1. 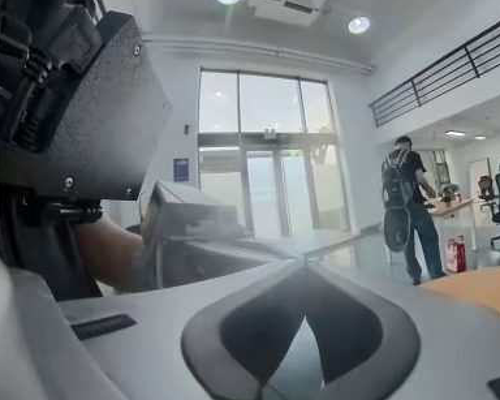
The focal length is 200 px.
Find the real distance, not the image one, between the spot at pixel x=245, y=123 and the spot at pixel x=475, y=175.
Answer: roughly 38.3 feet
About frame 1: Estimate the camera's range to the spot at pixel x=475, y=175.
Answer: roughly 18.9 feet
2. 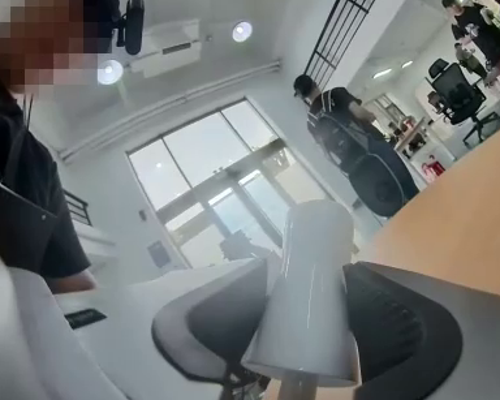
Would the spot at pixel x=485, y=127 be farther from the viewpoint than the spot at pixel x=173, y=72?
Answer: no
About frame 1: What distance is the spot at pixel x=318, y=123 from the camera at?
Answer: roughly 21.9 feet
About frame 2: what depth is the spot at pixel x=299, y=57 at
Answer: roughly 19.8 feet
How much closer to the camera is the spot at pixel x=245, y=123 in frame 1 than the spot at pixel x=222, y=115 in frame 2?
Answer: 3.7 feet
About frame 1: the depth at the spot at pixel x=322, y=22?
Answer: roughly 16.8 feet
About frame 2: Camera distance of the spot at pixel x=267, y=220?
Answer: roughly 21.1 feet
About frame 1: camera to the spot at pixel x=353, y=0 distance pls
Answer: roughly 12.8 feet
